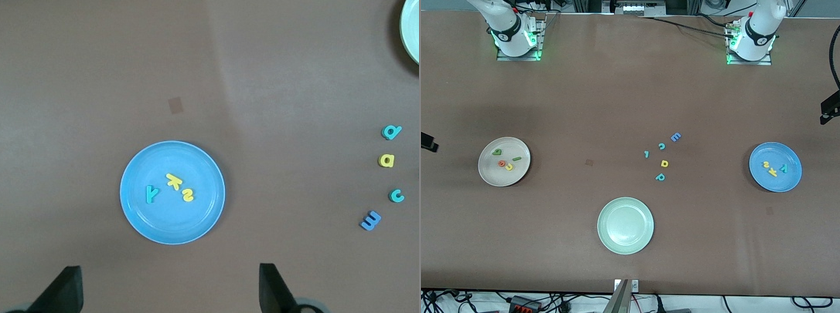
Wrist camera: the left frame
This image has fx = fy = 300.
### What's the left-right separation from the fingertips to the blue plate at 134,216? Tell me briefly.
Maybe 9.9 centimetres to the left.

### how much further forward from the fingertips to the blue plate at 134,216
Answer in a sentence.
I'd say 40.6 centimetres.

